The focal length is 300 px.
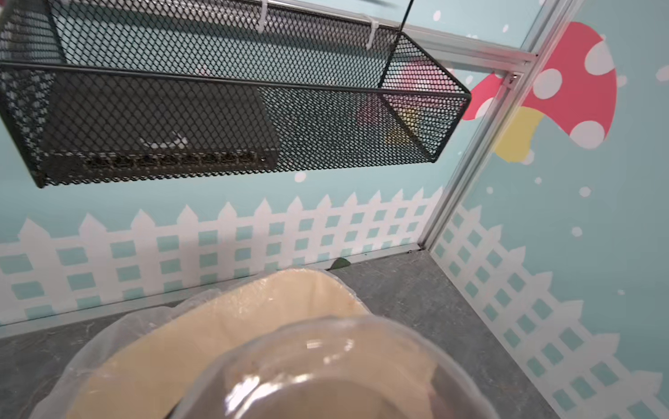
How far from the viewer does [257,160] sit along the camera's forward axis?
260 millimetres

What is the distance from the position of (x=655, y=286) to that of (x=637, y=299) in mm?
29

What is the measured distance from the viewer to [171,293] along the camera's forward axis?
1.787 feet

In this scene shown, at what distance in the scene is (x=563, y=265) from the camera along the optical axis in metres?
0.552

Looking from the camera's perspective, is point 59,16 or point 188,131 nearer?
point 188,131

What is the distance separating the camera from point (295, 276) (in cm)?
27.5

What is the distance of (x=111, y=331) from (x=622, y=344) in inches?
26.77

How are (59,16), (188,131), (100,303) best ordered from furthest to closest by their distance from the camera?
1. (100,303)
2. (59,16)
3. (188,131)

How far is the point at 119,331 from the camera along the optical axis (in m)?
0.191

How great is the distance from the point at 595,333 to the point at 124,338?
0.669m

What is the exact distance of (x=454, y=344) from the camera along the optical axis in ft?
1.922

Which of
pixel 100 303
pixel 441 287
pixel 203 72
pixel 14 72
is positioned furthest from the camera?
pixel 441 287

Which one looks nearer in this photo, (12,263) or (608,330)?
(12,263)

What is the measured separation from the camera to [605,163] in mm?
487

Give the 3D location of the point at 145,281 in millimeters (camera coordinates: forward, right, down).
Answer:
(506, -323, 115)

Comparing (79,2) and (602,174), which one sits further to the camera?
(602,174)

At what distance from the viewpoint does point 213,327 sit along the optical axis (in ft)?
0.759

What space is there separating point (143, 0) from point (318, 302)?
0.995ft

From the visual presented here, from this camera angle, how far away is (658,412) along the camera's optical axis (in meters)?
0.458

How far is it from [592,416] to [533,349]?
0.392ft

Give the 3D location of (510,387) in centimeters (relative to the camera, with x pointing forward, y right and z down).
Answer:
(54.9, 31.5, 29.9)

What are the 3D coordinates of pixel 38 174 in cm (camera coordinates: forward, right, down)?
(18.8, -18.9, -2.1)

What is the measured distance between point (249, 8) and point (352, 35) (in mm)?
128
